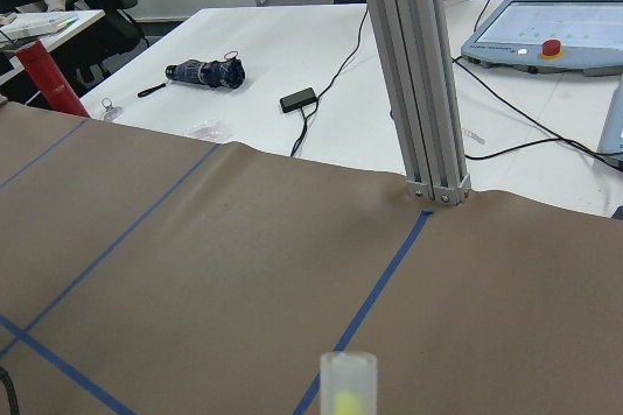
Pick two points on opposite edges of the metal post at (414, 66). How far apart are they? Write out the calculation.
Real size ≈ 6.3 cm
Edges: (384, 71), (450, 61)
Size in the image = √((450 - 384)² + (71 - 61)²) = 67 px
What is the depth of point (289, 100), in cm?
110.7
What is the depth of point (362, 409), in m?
0.154
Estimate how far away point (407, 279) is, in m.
0.561
